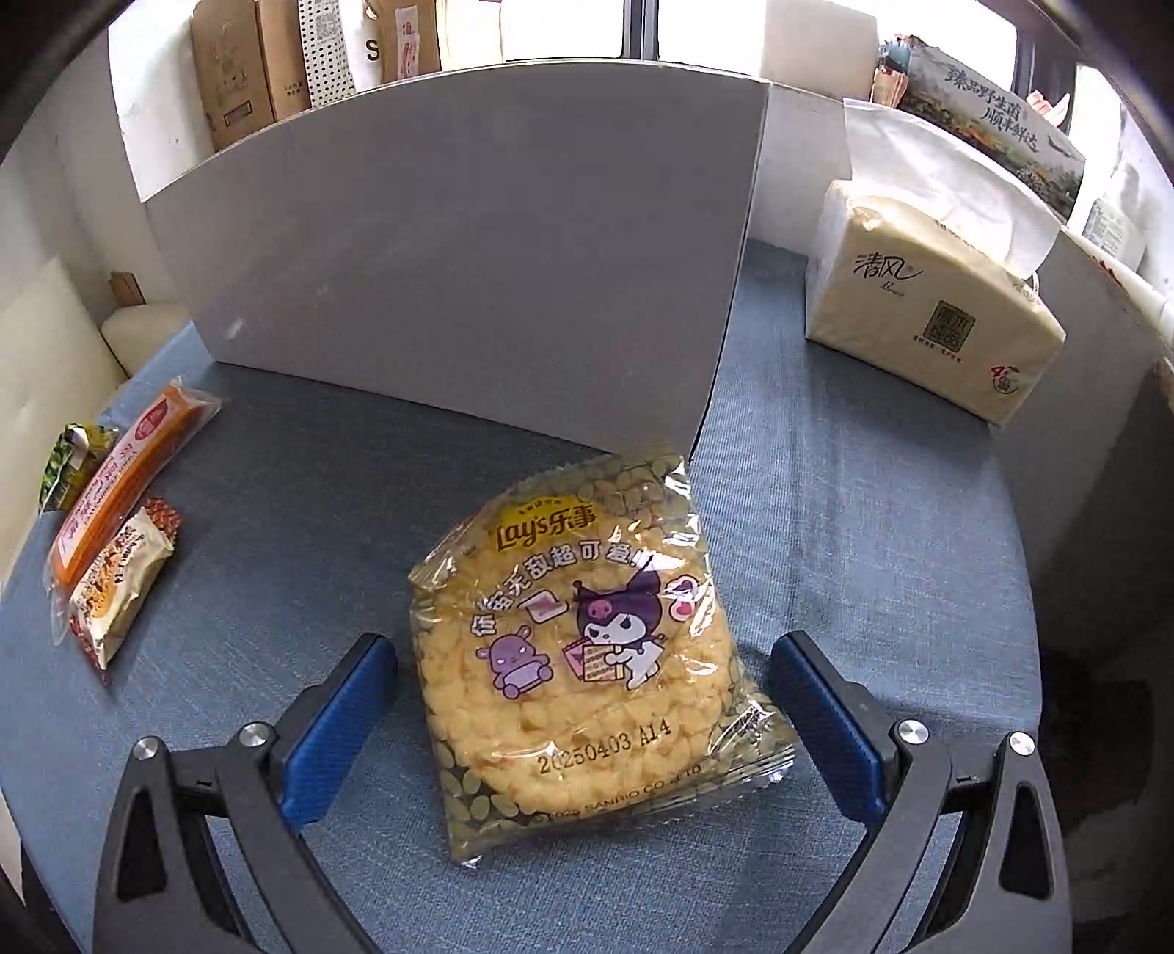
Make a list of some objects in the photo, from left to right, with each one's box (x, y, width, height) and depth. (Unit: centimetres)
white divider board: [147, 61, 621, 391], 9.7 cm
packaged round cracker: [411, 454, 385, 408], 9.6 cm

